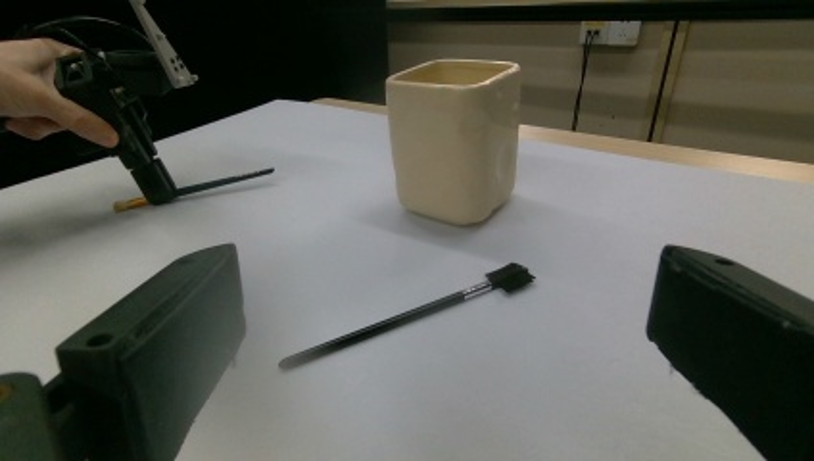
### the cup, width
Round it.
4 inches

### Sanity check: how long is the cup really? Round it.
5 inches

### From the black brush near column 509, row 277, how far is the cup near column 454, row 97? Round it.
5 inches

